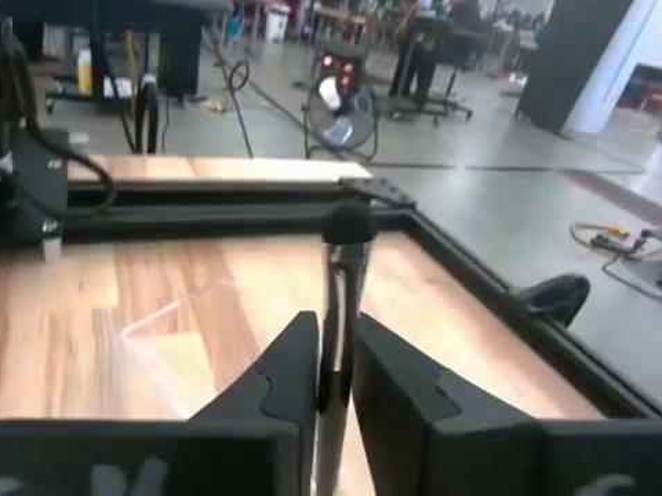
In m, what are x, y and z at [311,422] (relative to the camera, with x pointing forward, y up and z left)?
(0.077, -0.030, 0.004)

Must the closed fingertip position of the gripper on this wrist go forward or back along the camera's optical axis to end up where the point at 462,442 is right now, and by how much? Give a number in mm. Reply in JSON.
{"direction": "back", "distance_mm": 57}

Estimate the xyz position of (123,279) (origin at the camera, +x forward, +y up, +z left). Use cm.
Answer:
(28.7, -2.1, 13.9)

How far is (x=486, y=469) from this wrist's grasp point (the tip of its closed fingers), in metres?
0.064

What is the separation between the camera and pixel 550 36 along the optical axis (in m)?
4.797

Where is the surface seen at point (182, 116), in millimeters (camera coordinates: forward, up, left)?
(3189, 967, 1092)

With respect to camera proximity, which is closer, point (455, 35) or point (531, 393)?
point (531, 393)

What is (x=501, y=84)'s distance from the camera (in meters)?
5.028

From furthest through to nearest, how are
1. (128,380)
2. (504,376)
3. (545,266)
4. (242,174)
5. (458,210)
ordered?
1. (458,210)
2. (545,266)
3. (242,174)
4. (504,376)
5. (128,380)

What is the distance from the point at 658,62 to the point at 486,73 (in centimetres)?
165.0

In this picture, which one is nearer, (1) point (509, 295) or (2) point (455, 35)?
(1) point (509, 295)

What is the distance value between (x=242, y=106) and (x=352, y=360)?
3.848m

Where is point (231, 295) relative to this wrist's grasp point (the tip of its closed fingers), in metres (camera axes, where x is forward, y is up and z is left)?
(0.191, -0.013, 0.069)

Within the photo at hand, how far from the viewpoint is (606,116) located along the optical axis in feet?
16.407

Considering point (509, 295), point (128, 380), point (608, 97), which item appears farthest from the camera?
point (608, 97)

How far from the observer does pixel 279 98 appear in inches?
152.24

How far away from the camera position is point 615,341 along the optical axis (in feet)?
6.675

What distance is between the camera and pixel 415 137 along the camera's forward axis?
13.207 feet

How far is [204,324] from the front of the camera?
26.9cm

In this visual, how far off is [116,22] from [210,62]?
3.871 metres

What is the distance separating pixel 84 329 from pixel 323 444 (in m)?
0.198

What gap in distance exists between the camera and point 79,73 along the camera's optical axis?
2888mm

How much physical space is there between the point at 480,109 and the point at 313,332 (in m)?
5.620

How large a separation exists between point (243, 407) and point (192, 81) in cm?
384.1

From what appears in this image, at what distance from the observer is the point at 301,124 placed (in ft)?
11.562

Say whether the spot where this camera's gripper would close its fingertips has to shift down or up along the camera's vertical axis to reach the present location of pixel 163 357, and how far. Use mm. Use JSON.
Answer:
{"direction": "down", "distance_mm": 42}

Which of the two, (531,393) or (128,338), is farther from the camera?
(531,393)
